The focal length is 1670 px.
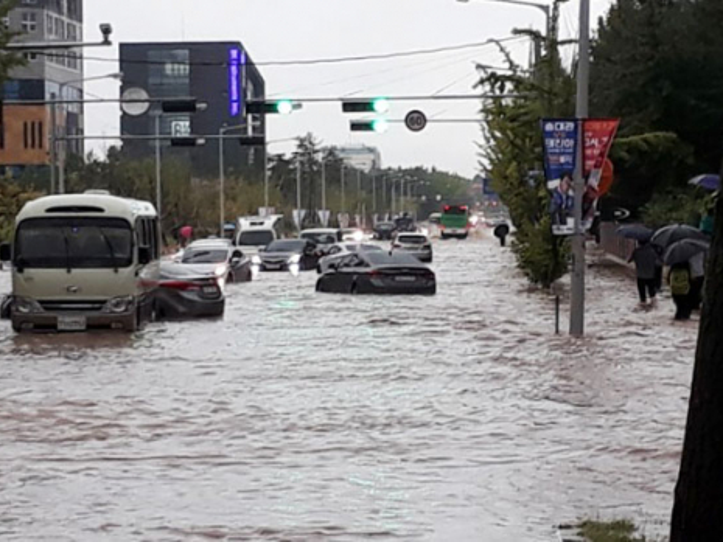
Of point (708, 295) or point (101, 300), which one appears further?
point (101, 300)

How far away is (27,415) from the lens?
19.2 meters

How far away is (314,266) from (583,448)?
48084mm

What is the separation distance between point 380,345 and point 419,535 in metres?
17.1

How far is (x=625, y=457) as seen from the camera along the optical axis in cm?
1564

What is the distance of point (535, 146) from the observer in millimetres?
44553

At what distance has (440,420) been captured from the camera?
1860 centimetres

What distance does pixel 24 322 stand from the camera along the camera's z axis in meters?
30.2

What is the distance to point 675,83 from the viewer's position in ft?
213

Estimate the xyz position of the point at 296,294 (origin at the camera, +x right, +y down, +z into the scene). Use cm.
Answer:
(-178, 64, 4539)

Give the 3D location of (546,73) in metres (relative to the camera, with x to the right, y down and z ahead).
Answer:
(4.85, -5.18, 43.71)

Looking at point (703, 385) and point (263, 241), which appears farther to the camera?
point (263, 241)

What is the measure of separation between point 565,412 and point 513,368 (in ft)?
17.7

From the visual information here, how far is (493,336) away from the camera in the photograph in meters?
30.8

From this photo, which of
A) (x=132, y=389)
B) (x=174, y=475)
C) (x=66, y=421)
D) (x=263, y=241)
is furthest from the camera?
(x=263, y=241)

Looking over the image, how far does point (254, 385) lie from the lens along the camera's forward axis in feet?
73.8

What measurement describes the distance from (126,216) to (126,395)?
30.3ft

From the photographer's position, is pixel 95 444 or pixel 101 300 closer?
pixel 95 444

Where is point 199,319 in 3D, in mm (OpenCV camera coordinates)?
(-3471, 1035, 35715)

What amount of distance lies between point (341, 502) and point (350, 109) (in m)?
36.8

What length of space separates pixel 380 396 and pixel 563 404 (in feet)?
7.77

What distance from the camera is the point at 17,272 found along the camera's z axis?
29.5 meters

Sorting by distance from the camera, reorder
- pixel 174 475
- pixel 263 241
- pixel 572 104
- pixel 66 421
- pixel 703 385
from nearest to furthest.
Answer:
pixel 703 385 → pixel 174 475 → pixel 66 421 → pixel 572 104 → pixel 263 241
